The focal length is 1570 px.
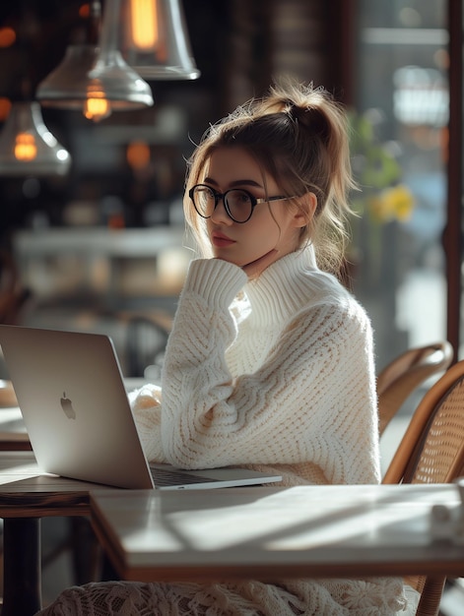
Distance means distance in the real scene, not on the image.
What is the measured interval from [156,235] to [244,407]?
384 inches

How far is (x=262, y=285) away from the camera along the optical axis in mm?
2559

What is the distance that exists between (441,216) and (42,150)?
8.14 feet

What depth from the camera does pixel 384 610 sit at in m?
2.16

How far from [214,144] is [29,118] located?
7.63 ft

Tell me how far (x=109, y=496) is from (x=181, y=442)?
1.30 feet

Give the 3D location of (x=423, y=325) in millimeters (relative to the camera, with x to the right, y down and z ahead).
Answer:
(882, 80, 7229)

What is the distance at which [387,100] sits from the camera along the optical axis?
787 cm

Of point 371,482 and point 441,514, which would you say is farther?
point 371,482

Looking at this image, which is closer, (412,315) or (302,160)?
(302,160)

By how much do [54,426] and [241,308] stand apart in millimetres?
593

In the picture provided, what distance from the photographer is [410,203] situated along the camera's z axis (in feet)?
23.9

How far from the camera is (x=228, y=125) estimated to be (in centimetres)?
265

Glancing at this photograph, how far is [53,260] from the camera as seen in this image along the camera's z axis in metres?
12.2

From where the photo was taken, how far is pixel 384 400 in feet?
9.85

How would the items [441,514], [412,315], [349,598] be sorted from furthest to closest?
[412,315], [349,598], [441,514]

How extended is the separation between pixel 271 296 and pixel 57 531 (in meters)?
3.85

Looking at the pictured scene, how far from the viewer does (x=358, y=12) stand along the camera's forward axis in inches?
345

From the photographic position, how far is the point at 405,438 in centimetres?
259

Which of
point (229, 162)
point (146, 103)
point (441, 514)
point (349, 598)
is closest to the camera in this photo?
point (441, 514)

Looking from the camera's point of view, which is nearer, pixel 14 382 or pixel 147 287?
pixel 14 382

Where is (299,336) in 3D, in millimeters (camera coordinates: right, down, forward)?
(101, 42, 2329)

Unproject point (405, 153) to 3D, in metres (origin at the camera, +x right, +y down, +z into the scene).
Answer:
(0.82, -0.74, 7.42)
